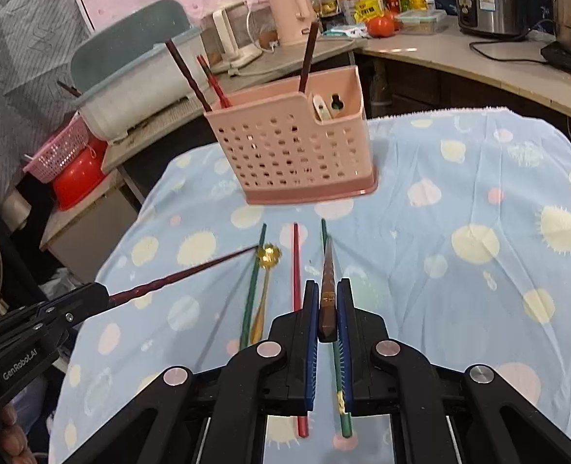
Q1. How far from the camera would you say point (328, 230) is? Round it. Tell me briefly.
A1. Maybe 14 in.

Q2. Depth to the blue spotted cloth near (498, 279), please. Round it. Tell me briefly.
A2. The depth is 9 in.

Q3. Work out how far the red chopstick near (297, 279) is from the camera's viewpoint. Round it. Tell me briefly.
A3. Maybe 12 in.

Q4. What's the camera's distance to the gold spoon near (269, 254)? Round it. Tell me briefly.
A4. Looks like 13 in.

